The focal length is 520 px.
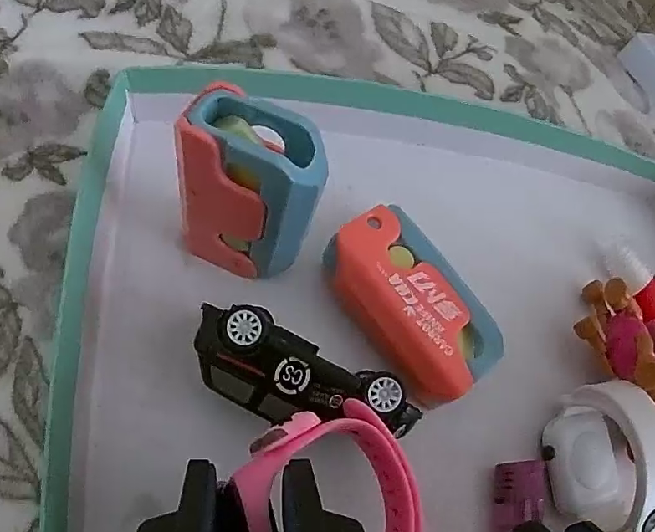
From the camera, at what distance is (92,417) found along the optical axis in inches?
5.94

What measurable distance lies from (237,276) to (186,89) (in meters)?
0.08

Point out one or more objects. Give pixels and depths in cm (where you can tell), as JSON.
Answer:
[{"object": "pink watch", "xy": [330, 481]}, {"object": "teal-rimmed tray", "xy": [71, 305], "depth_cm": 14.2}, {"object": "black toy car", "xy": [297, 376], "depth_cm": 14.2}]

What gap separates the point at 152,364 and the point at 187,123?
0.274 ft

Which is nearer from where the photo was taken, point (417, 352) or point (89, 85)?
point (417, 352)

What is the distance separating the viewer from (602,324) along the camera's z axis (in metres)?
0.20

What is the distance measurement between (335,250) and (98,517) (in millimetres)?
119

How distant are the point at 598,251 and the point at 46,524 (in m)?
0.26

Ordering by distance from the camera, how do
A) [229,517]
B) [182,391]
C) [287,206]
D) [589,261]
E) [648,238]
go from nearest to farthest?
[229,517]
[287,206]
[182,391]
[589,261]
[648,238]

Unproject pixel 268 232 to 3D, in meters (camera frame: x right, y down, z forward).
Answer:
(-0.018, -0.010, 0.155)

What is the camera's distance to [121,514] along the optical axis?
0.14 metres

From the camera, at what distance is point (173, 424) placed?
0.16 meters

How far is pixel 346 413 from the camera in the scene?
5.27 inches

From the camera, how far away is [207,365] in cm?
14.4

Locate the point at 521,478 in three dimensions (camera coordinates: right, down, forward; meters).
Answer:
(0.072, 0.072, 0.164)

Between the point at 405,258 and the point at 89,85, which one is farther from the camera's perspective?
the point at 89,85

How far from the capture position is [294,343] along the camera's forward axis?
0.477 feet

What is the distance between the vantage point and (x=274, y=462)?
0.378 ft
